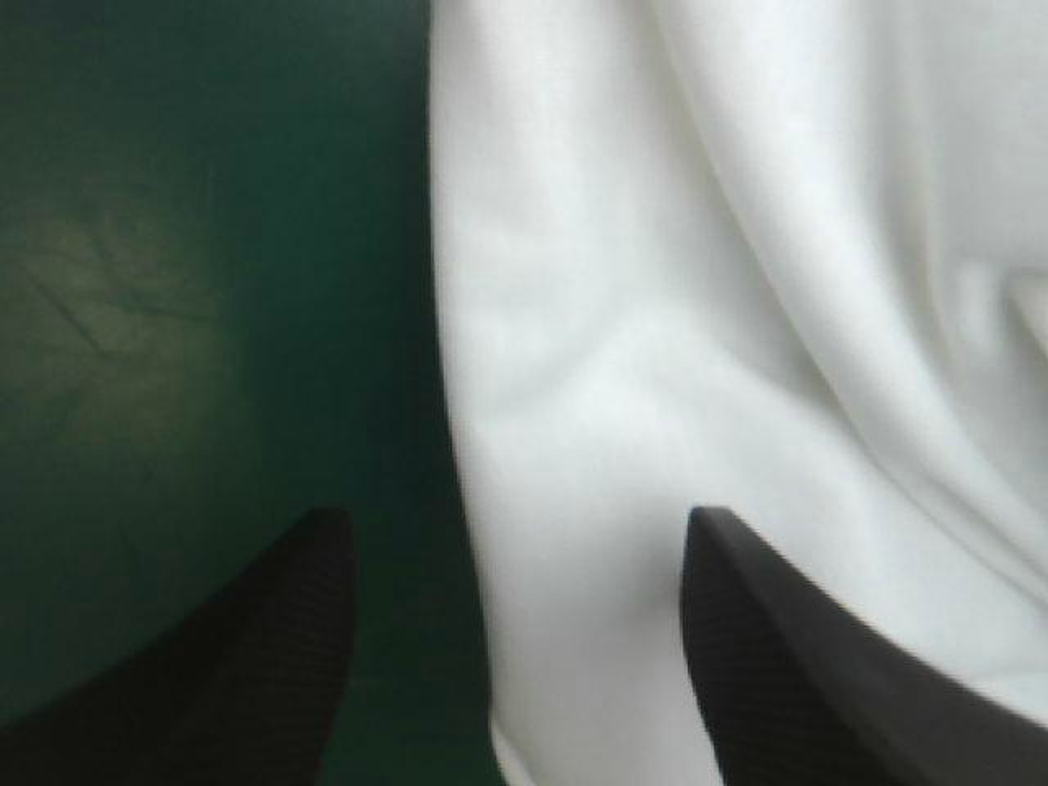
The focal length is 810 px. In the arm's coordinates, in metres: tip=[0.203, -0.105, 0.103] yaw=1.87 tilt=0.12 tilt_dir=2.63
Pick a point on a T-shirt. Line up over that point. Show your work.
T-shirt: at (737, 328)
Where the gripper would land: (516, 506)
Gap right in the picture ~ 0.041 m
Gap up in the picture ~ 0.027 m
Picture right, in the arm's axes = (cos(yaw), sin(yaw)) = (cos(1.87), sin(1.87)) = (-0.295, 0.956)
Picture up, in the arm's axes = (-sin(yaw), cos(yaw)) = (-0.956, -0.295)
Move = gap right * picture right + gap up * picture up = 0.041 * (-0.295, 0.956) + 0.027 * (-0.956, -0.295) = (-0.038, 0.031) m
New position = tip + move = (0.203, -0.105) + (-0.038, 0.031) = (0.165, -0.074) m
Length of the move = sqrt((-0.038)**2 + 0.031**2) = 0.049 m
Already lined up (within 0.02 m)? 0.049 >= 0.02, so no
